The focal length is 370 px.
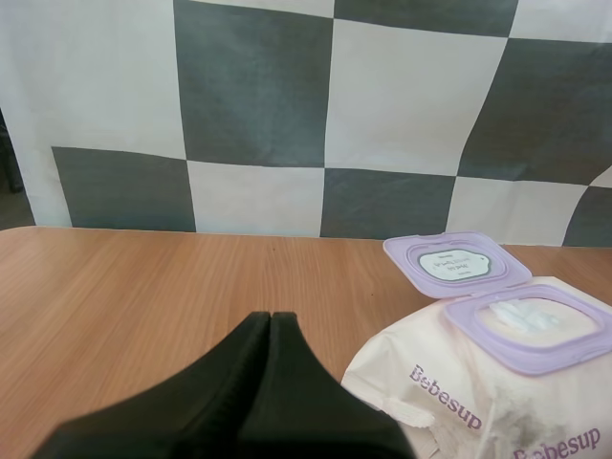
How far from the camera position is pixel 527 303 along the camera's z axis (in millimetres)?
246

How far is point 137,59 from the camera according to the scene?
365mm

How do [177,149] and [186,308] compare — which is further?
[177,149]

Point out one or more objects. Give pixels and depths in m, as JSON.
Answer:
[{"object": "white wipe", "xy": [522, 315], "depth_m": 0.233}]

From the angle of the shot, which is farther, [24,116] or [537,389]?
[24,116]

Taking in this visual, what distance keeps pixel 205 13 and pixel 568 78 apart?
34.8 centimetres

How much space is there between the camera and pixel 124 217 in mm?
456

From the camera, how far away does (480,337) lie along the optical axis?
21.1 centimetres

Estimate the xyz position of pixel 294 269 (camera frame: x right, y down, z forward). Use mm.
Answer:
(-20, 44, 400)

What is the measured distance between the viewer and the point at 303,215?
0.449 m

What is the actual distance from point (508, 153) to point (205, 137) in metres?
0.333

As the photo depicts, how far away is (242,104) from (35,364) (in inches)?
11.45

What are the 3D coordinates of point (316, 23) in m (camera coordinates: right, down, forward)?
(0.004, -0.195, 0.351)

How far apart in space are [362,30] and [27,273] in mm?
406

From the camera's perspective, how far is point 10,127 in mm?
407

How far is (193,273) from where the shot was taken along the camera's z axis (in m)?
0.382

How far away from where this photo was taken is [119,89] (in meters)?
0.380

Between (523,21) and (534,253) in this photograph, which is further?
(534,253)
